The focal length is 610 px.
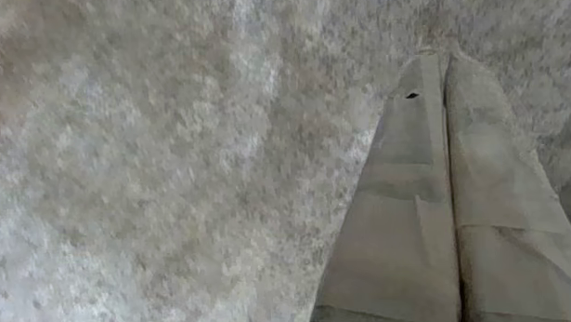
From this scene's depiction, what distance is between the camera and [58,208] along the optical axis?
57.2 cm

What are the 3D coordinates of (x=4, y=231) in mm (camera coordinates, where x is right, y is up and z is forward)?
(-246, -60, 592)

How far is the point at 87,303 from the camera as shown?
0.60m

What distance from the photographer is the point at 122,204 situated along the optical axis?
1.831 ft

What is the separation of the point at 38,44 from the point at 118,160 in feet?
0.38

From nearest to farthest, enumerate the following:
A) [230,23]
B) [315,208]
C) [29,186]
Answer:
[230,23]
[315,208]
[29,186]

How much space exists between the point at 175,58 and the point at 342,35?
137 mm

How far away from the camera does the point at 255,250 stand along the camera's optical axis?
0.55 meters

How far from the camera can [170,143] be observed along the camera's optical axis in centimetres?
53.0

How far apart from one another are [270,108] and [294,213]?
0.09 meters

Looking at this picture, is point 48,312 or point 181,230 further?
point 48,312

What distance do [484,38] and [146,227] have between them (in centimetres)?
33.3

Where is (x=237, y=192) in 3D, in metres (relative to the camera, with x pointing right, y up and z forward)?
(-0.039, -0.025, 0.533)

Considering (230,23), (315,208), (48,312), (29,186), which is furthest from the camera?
(48,312)

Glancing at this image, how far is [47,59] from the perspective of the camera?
1.728 feet

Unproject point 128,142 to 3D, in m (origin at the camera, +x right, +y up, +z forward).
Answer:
(-0.130, 0.017, 0.538)

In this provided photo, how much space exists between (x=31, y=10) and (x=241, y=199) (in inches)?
9.03

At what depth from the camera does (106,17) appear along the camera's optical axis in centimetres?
50.4

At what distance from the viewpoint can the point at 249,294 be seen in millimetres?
565

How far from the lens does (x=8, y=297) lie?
0.61 meters

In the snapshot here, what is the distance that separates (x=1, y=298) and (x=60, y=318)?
0.06 metres

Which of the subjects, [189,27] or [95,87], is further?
[95,87]
